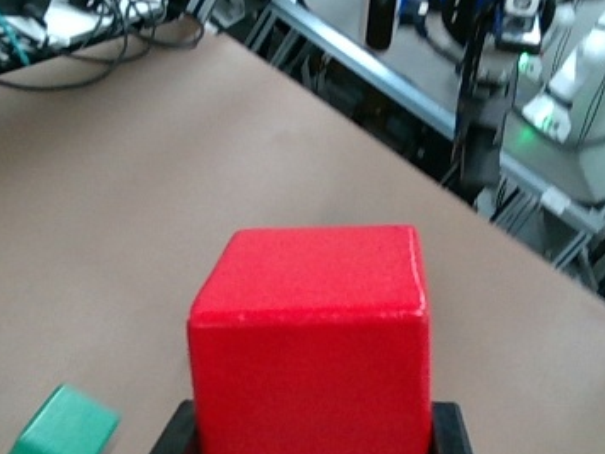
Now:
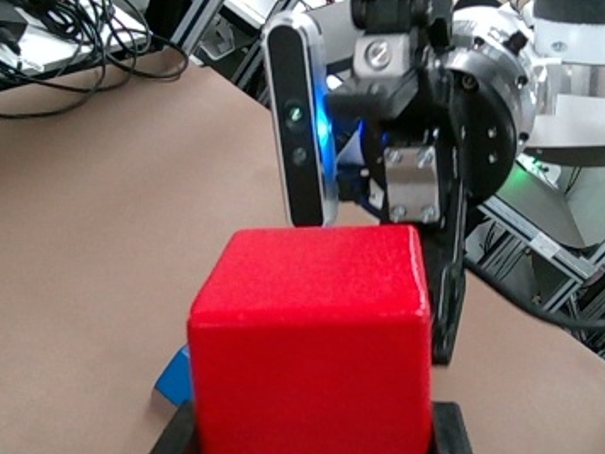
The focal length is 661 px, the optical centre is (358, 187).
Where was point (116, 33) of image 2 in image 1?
[134, 3]
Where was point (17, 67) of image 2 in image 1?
[45, 41]
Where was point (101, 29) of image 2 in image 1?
[119, 0]
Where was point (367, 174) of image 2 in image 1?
moved
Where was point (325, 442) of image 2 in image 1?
moved
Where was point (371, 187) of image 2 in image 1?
moved
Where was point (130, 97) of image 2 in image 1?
[151, 66]
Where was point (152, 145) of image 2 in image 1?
[175, 112]
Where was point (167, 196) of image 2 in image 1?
[193, 160]
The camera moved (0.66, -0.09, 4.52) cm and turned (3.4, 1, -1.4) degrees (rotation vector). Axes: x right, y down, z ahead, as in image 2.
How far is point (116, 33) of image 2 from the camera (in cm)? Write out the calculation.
Match in image 1: (134, 3)
Lens distortion: small
With the camera's turn undone = (134, 3) rotated by (-3.4, -1, 1.4) degrees = (129, 38)
Parallax in x = 129 − 116 = 13 px
Pixels from centre = 129 − 358 = -229 px
Depth = (focal length × move right − pixels from centre × move ahead) ÷ parallax = (661 × 0.66 − (-229) × 4.52) ÷ 13 = (436.26 − (-1035.08)) ÷ 13 = 1471.34 ÷ 13 = 113.2 cm
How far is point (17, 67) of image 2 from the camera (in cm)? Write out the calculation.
Match in image 1: (45, 41)
Lens distortion: small
With the camera's turn undone = (45, 41) rotated by (-3.4, -1, 1.4) degrees = (38, 73)
Parallax in x = 38 − 17 = 21 px
Pixels from centre = 38 − 358 = -320 px
Depth = (focal length × move right − pixels from centre × move ahead) ÷ parallax = (661 × 0.66 − (-320) × 4.52) ÷ 21 = (436.26 − (-1446.4)) ÷ 21 = 1882.66 ÷ 21 = 89.7 cm
